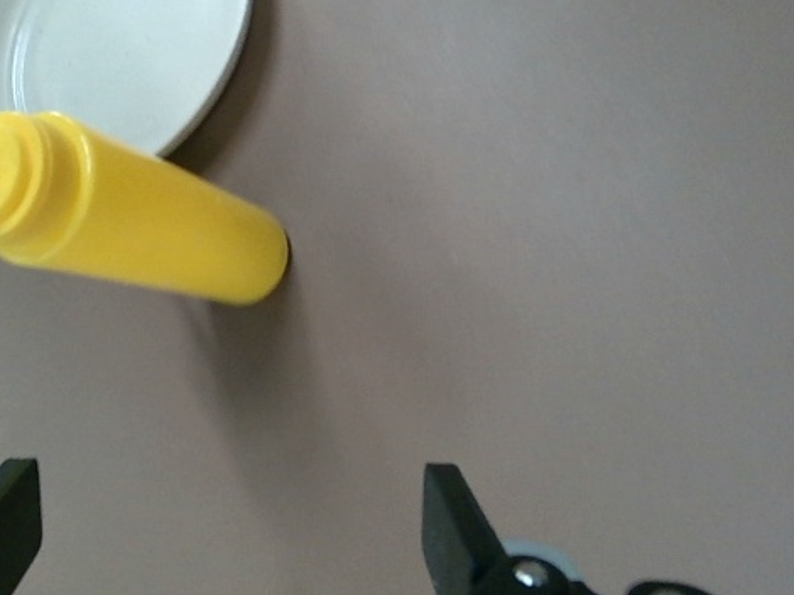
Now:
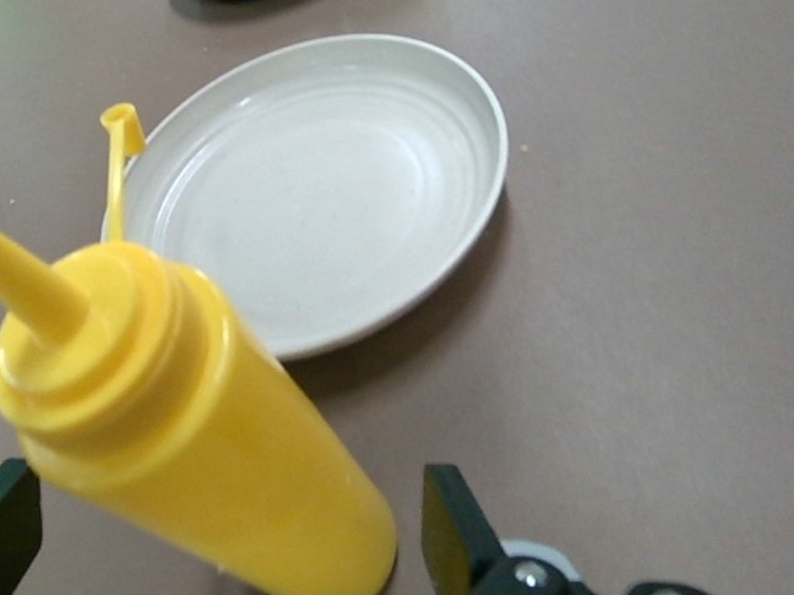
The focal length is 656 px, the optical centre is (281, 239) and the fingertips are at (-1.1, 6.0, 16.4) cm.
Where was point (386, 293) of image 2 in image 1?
[208, 75]
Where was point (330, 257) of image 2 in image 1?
[160, 71]
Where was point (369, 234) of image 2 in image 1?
[179, 37]
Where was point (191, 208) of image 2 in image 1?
[38, 86]
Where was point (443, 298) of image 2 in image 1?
[250, 57]
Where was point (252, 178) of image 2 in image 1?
[72, 38]
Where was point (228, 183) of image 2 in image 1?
[56, 51]
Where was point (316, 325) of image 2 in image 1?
[173, 125]
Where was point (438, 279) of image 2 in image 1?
[236, 47]
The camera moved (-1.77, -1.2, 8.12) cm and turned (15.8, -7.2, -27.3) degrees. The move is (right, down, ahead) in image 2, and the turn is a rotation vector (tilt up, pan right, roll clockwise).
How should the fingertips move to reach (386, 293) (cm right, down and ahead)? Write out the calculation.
In image 1: (208, 75)
Lens distortion: small
With the camera's turn undone = (208, 75) rotated by (-15.8, 7.2, 27.3) degrees = (328, 257)
Shift in x = 328 - 386 = -58 px
Pixels from centre = 328 - 281 = 47 px
Depth = (focal length × move right - pixels from centre × move ahead) / shift = (656 × (-1.77) - 47 × 8.12) / (-58) = (-1161.12 - 381.64) / (-58) = -1542.76 / (-58) = 26.6 cm
Right of the camera = (x - centre x) × depth / focal length = (386 - 281) × 26.6 / 656 = 4.3 cm
Down from the camera = (y - centre y) × depth / focal length = (293 - 239) × 26.6 / 656 = 2.2 cm
From the fingertips = (right, down, depth) - fingertips = (4.3, 2.2, 26.6) - (-1.1, 6.0, 16.4) = (5.4, -3.8, 10.2) cm
Between the fingers? no
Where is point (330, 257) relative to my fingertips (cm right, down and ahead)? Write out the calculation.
In image 1: (160, 71)
Lens distortion: small
With the camera's turn undone = (160, 71) rotated by (-15.8, 7.2, 27.3) degrees = (289, 234)
Shift in x = 289 - 330 = -41 px
Pixels from centre = 289 - 281 = 8 px
Depth = (focal length × move right - pixels from centre × move ahead) / shift = (656 × (-1.77) - 8 × 8.12) / (-41) = (-1161.12 - 64.96) / (-41) = -1226.08 / (-41) = 29.9 cm
Right of the camera = (x - centre x) × depth / focal length = (330 - 281) × 29.9 / 656 = 2.2 cm
Down from the camera = (y - centre y) × depth / focal length = (257 - 239) × 29.9 / 656 = 0.8 cm
From the fingertips = (right, down, depth) - fingertips = (2.2, 0.8, 29.9) - (-1.1, 6.0, 16.4) = (3.3, -5.2, 13.5) cm
Between the fingers? no
